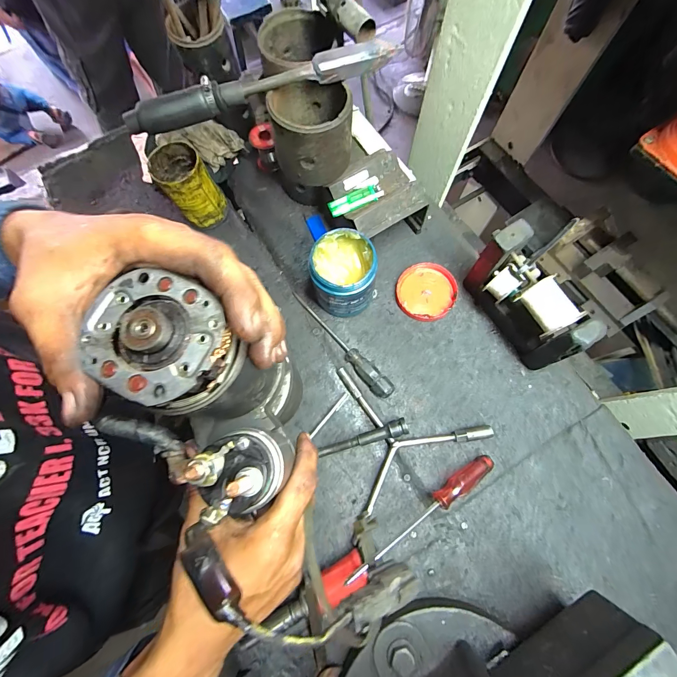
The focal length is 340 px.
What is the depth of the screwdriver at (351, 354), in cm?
49.0
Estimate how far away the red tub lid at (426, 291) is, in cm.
52.0
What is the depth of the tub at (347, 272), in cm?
47.9
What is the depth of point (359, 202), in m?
0.473
